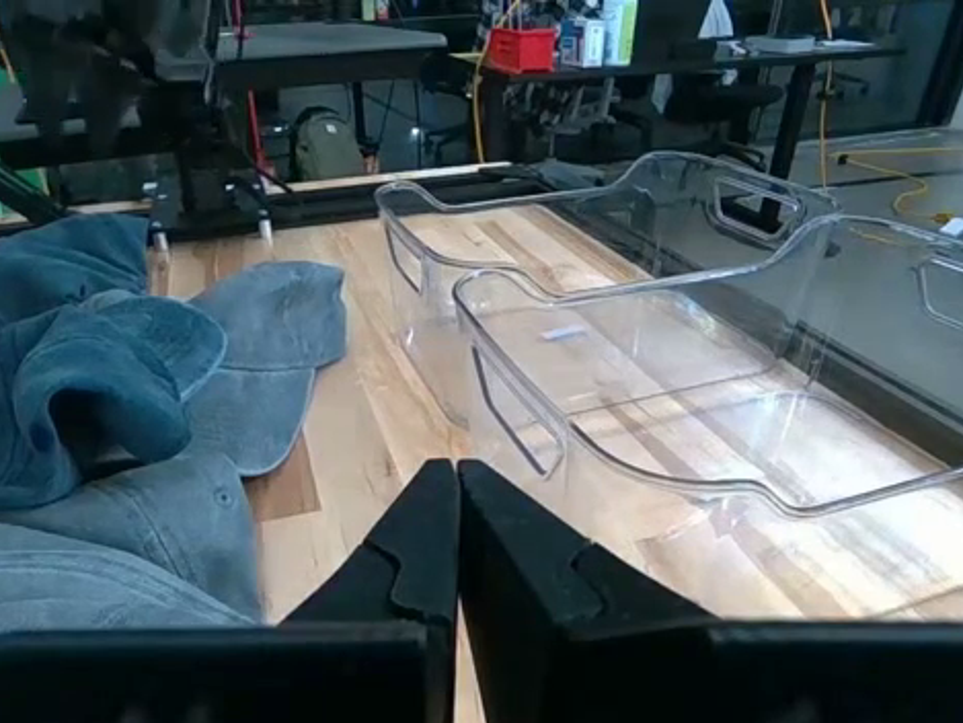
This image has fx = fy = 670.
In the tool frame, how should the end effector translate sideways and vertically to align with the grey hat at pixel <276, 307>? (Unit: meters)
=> To center the grey hat at pixel <276, 307> on the tool axis, the gripper moves 0.089 meters left and 0.054 meters down.
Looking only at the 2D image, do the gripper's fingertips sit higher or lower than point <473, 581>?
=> The gripper's fingertips are higher in the 2D image.
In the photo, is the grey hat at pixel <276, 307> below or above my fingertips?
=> In the photo, the grey hat at pixel <276, 307> is above the fingertips.
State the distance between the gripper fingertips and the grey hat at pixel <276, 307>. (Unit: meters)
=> About 0.323 meters from the grey hat at pixel <276, 307>.
